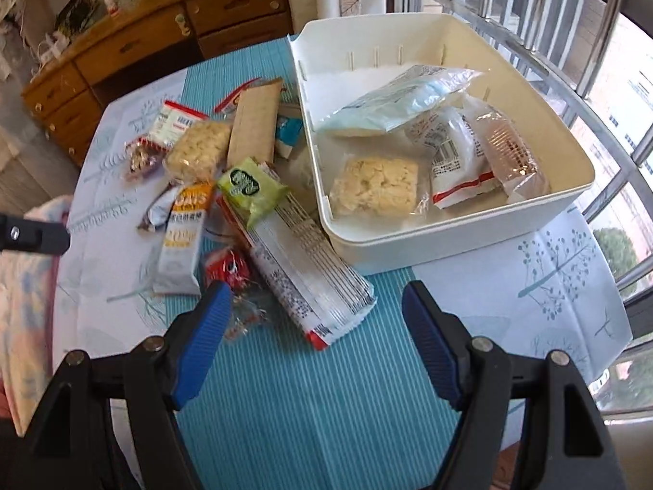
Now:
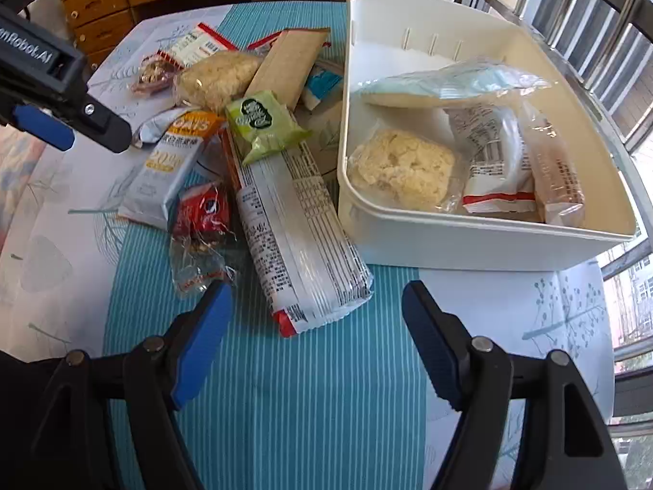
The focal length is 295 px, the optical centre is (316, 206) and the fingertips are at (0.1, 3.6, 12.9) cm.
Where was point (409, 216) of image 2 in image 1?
[389, 238]
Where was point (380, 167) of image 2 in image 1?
[357, 195]
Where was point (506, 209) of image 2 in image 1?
[473, 194]
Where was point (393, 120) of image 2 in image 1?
[358, 147]
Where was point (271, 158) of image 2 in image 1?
[268, 215]
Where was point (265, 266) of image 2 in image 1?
[289, 302]
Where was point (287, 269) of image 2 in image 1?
[306, 300]
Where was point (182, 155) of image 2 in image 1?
[193, 229]
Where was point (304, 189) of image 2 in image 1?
[301, 234]
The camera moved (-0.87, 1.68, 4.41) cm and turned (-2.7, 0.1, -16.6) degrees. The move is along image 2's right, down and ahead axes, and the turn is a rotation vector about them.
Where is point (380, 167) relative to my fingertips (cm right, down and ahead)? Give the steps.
Same point in image 1: (357, 195)
Lens distortion: small
Without the rotation = (357, 195) rotated by (2.7, -0.1, 16.6) degrees = (360, 193)
Shift in y = 193 - 167 = 26 px
Pixels from centre = 193 - 206 = -13 px
Depth = (focal length * move down - pixels from centre * move ahead) / shift = (295 * 1.68 - (-13) * 4.41) / 26 = (495.6 - (-57.33)) / 26 = 552.93 / 26 = 21.3 cm
Right of the camera ≈ 4.8 cm
Down from the camera ≈ -2.9 cm
From the fingertips = (right, down, depth) - fingertips = (4.8, -2.9, 21.3) - (0.1, 3.6, 12.9) = (4.7, -6.5, 8.4) cm
Between the fingers? no
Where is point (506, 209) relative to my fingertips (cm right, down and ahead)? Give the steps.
Same point in image 1: (473, 194)
Lens distortion: too large to triangulate
Estimated depth ≈ 20.0 cm
Right of the camera ≈ 15.2 cm
Down from the camera ≈ 0.2 cm
From the fingertips = (right, down, depth) - fingertips = (15.2, 0.2, 20.0) - (0.1, 3.6, 12.9) = (15.1, -3.4, 7.1) cm
Between the fingers? no
